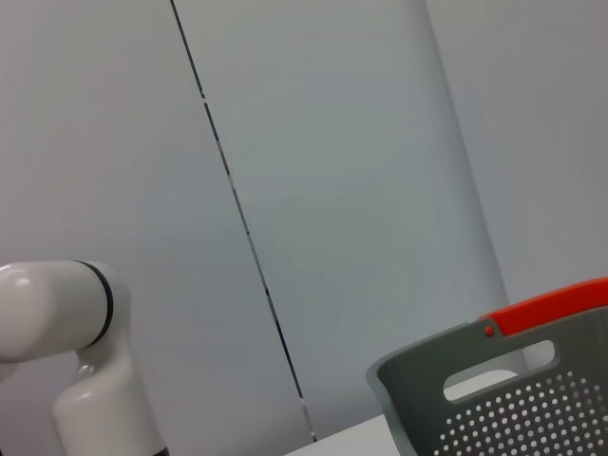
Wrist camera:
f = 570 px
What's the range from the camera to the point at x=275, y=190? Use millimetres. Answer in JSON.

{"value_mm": 813}

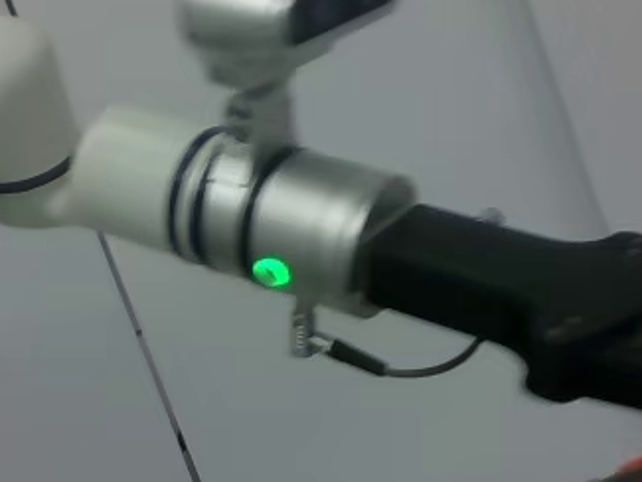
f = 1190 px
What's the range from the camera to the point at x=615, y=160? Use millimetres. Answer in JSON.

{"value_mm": 824}

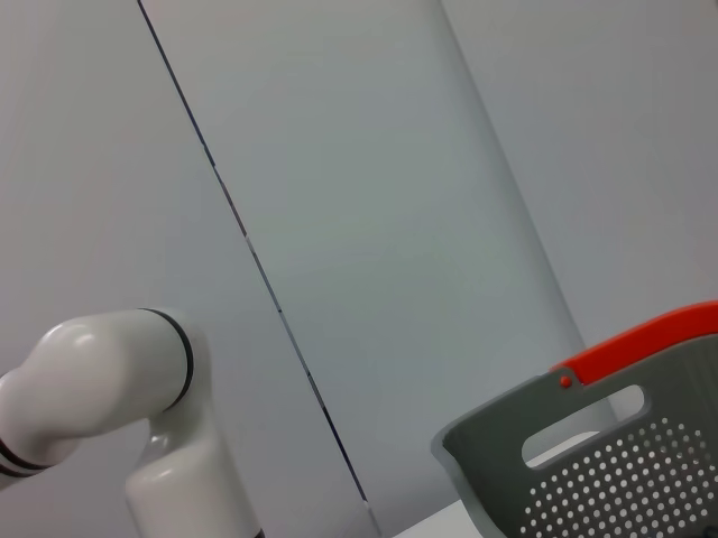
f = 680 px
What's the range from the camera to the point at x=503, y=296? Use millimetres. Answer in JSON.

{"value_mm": 878}

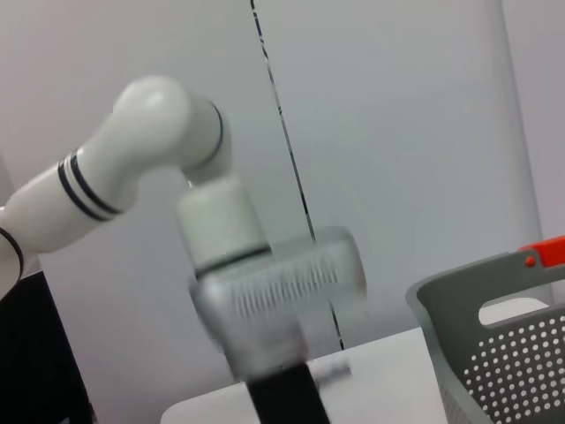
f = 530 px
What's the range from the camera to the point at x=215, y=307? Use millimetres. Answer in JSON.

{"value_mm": 377}

